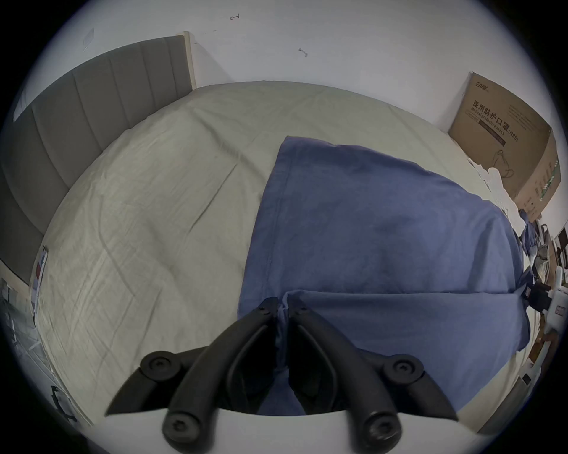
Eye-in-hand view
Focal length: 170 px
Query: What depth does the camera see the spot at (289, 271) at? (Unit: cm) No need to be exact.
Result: about 12 centimeters
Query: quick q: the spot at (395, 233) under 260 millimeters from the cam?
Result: yes
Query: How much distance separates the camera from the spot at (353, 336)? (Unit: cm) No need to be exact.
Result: about 10 centimeters
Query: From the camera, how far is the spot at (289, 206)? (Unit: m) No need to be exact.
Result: about 0.15 meters
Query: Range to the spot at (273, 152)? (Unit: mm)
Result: about 207 millimeters
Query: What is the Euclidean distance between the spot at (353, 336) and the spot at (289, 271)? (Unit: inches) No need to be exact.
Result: about 3 inches
